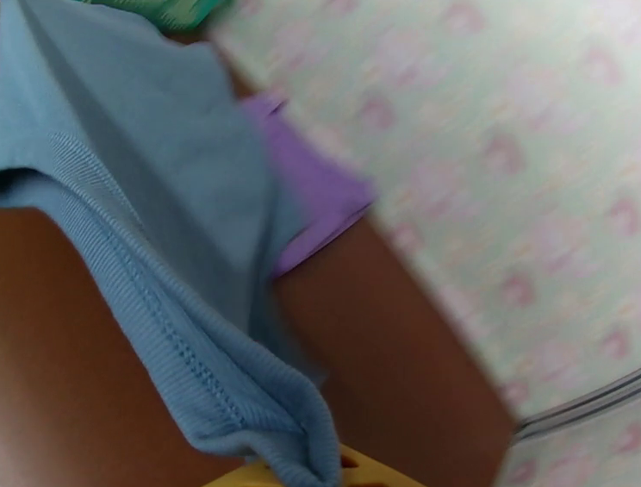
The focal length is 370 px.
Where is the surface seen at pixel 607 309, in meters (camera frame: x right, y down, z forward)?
(0.412, 0.086, 0.382)

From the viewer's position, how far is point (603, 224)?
356 millimetres

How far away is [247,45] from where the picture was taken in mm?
562

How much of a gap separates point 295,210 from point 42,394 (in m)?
0.328

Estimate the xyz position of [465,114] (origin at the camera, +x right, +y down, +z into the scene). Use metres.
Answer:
(0.188, -0.171, 0.422)

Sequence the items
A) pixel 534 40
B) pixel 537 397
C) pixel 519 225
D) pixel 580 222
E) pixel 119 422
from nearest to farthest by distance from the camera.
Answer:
pixel 119 422, pixel 534 40, pixel 580 222, pixel 519 225, pixel 537 397

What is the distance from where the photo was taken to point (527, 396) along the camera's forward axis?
507mm

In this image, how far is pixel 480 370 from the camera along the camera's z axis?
478 mm

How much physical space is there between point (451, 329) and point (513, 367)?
155 millimetres

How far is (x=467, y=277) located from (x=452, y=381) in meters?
0.159

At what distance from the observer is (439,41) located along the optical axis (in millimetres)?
397

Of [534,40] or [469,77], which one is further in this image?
[469,77]

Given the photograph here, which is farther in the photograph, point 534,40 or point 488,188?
point 488,188

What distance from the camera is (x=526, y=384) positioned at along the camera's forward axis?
1.648 ft

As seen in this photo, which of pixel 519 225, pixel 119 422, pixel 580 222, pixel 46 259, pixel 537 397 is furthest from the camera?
pixel 537 397

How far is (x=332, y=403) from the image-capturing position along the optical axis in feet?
1.078

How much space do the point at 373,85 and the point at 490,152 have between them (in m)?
0.187

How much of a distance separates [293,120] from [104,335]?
44.0cm

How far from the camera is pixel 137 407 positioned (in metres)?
0.233

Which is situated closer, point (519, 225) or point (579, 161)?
point (579, 161)

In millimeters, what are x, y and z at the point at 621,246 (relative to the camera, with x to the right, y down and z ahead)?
(398, -6, 346)

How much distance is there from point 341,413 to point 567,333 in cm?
36.9

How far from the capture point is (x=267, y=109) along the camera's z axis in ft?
1.584
